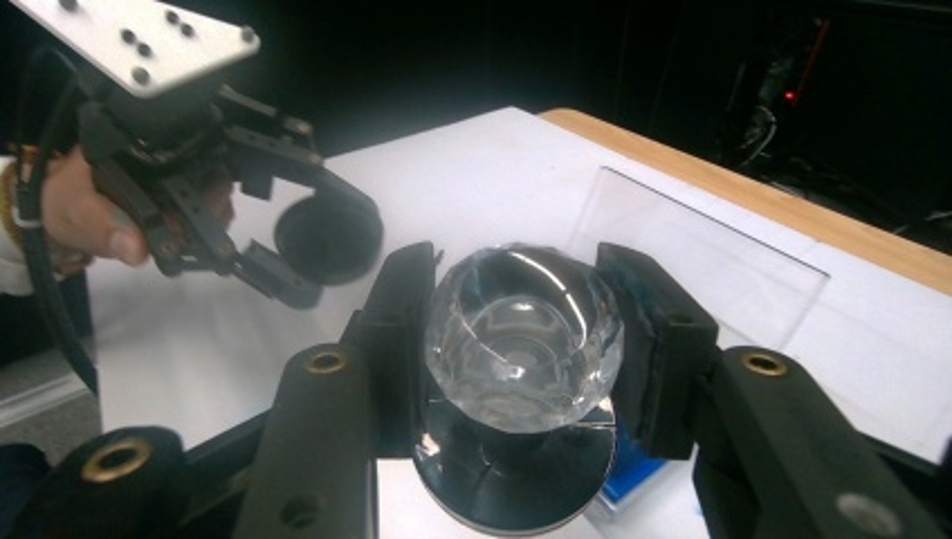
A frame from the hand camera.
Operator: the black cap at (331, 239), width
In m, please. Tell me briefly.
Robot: The black cap at (331, 239) is approximately 0.051 m in width.
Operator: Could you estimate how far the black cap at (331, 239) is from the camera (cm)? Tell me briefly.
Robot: From where the picture was taken, the black cap at (331, 239) is about 24.0 cm away.
